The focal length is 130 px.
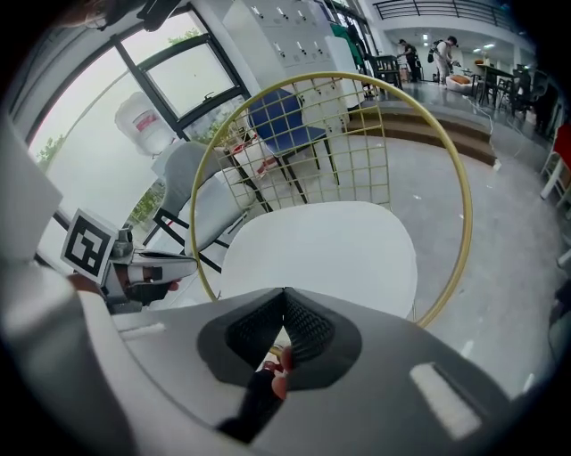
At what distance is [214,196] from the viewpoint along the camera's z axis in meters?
0.954

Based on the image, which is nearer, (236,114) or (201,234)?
(236,114)

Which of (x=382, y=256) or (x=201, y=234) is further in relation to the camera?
(x=201, y=234)

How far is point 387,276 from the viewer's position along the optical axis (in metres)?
0.174

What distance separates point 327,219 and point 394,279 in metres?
0.171

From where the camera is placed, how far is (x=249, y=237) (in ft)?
1.132

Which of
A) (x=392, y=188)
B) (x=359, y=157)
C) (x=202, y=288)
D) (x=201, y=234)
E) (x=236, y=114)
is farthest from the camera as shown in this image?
(x=359, y=157)

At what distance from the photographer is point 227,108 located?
1239mm

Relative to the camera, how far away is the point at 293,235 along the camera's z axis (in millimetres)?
302

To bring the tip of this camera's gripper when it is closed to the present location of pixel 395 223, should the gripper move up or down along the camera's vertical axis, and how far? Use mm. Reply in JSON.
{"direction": "up", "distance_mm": 54}

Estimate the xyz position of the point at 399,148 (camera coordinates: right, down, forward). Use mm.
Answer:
(1052, -713, 942)

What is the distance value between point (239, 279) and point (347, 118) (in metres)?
2.126

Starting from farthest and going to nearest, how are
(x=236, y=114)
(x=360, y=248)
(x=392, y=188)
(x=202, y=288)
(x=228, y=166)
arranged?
(x=202, y=288) → (x=392, y=188) → (x=228, y=166) → (x=236, y=114) → (x=360, y=248)

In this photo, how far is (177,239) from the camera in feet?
1.853

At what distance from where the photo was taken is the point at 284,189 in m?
1.249

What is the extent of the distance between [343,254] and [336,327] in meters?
0.192

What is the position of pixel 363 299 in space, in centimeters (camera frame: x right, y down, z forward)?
(11.8, 11.5, 17.5)

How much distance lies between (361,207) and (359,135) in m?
1.677

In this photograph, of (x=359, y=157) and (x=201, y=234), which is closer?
(x=201, y=234)

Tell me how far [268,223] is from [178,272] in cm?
23.3

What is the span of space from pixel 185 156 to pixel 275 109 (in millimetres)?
715

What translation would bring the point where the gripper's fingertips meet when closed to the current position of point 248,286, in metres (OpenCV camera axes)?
(-0.074, 0.080, 0.163)

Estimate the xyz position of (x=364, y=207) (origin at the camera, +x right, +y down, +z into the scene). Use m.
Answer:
(0.162, -0.037, 0.258)

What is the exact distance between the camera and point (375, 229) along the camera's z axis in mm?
224

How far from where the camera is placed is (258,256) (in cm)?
30.6

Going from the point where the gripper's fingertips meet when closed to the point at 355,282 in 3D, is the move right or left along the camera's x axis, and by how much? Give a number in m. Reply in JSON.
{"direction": "right", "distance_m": 0.119}

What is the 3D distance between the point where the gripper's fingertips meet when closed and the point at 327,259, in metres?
0.158
